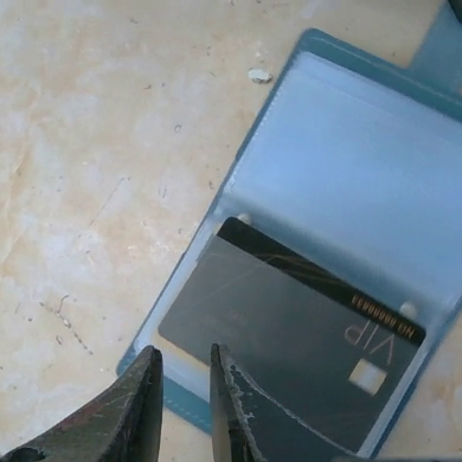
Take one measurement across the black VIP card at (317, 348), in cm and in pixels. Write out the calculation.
Real span ≈ 8.6 cm
Edges: (191, 272), (391, 393)
Span in the image = √((391 − 191)² + (393 − 272)²) = 234 px
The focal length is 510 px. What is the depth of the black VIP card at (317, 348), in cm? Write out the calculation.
Depth = focal length × real span ÷ span in the image = 510 × 8.6 ÷ 234 = 18.7 cm
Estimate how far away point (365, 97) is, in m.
0.20
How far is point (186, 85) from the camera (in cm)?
21.6
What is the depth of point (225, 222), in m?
0.20
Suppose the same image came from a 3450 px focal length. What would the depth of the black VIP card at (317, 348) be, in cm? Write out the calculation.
Depth = focal length × real span ÷ span in the image = 3450 × 8.6 ÷ 234 = 126.8 cm
